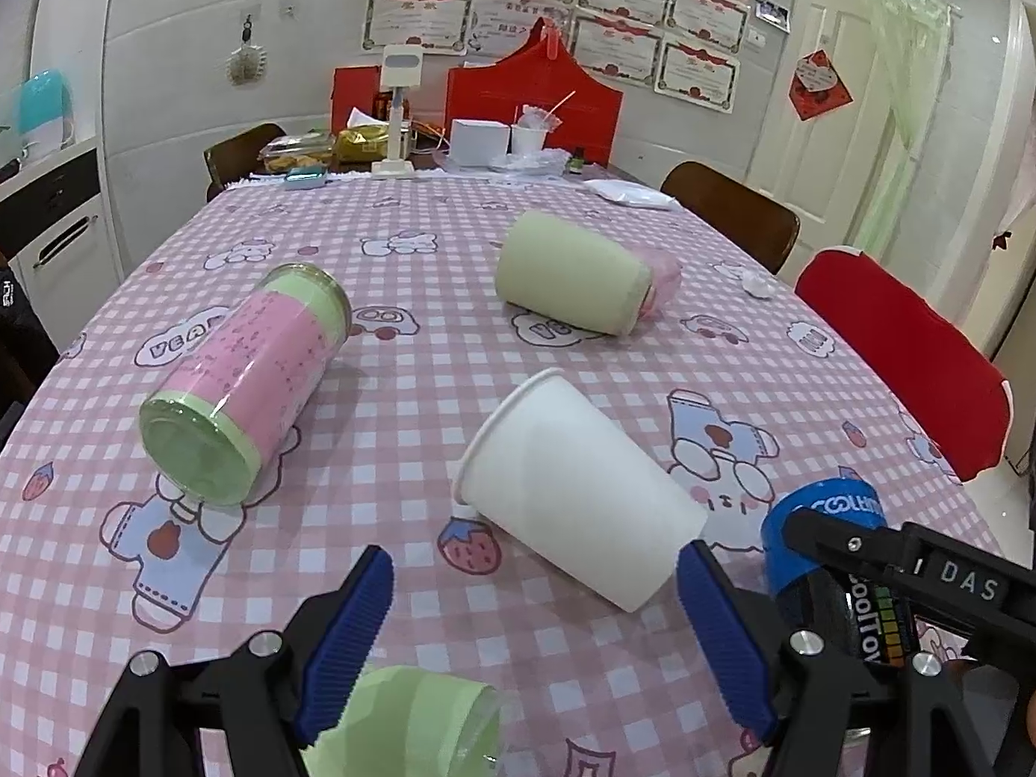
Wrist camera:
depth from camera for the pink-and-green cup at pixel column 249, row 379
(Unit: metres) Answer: 0.171 m
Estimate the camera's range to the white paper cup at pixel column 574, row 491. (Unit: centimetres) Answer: 16.4 cm
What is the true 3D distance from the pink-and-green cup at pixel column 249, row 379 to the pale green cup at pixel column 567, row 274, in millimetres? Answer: 220 mm
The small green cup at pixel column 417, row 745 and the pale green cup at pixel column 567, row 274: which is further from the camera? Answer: The pale green cup
